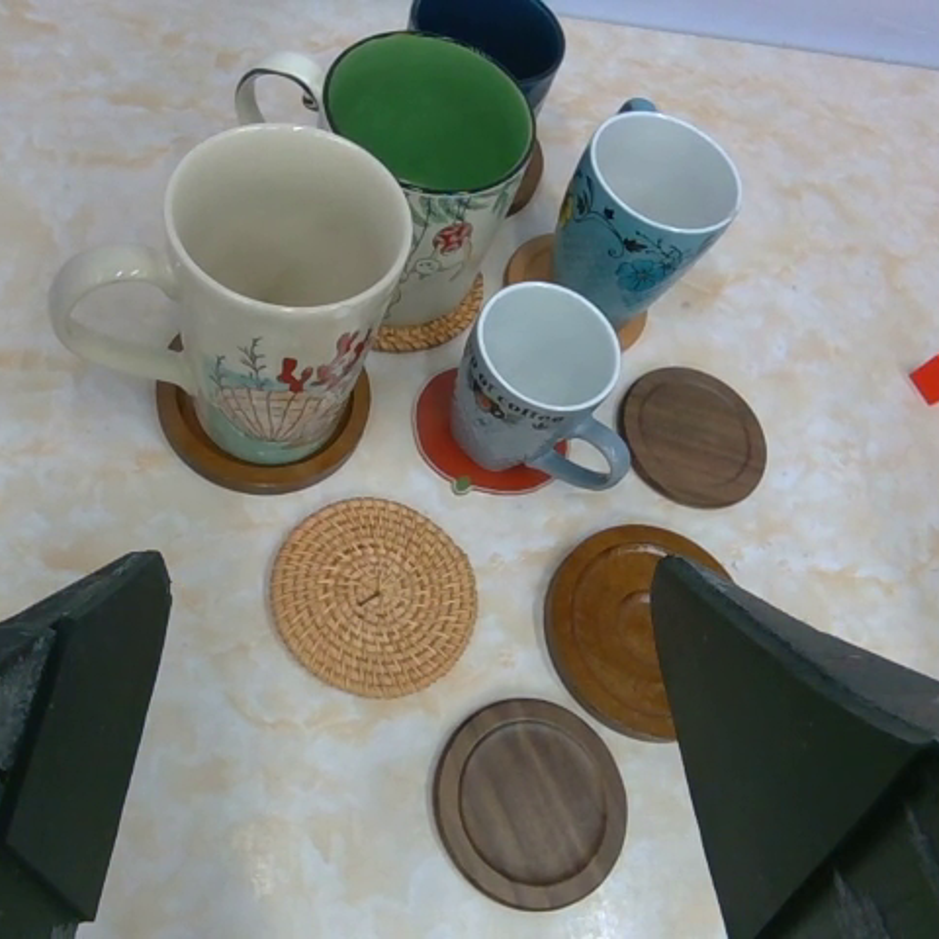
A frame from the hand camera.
In this photo, which way must the dark wooden coaster at <531, 787> travel vertically to reach the woven tan coaster at <374, 578>: up or down?
Up
Horizontal position check: is the woven tan coaster at <374, 578> right or left of the dark wooden coaster at <531, 787> in the image?
Left
Considering the location of the red coaster at <513, 480>, what displacement along the camera's left/right, up/down and forward/back would the woven tan coaster at <374, 578> need to reach it?
Right: 0.072 m / up: 0.047 m / forward: 0.041 m
Is the width of the dark wooden coaster at <531, 787> under 0.2 m?
Yes
Do you think the woven tan coaster at <374, 578> is too wide for the gripper fingers if they open to 0.068 m?
Yes
